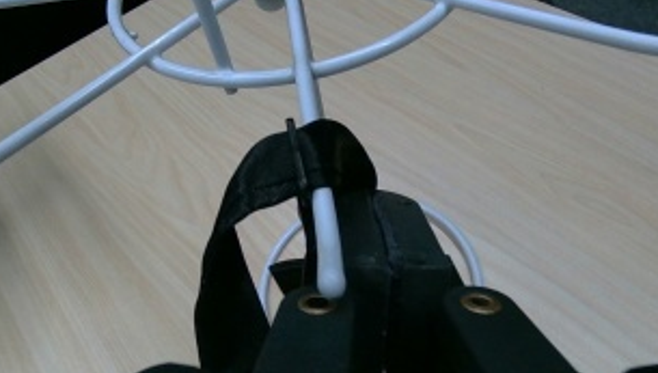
Roughly how far is the spot at (130, 199) from the spot at (35, 350) in the actual scene?
4.7 inches
Guess how far the spot at (130, 199) is from the lens.
14.1 inches
Between the spot at (24, 309) and the spot at (126, 100), what's the distance?
7.9 inches
How far are the spot at (154, 330) and the spot at (363, 264) from each other?
9.9 inches
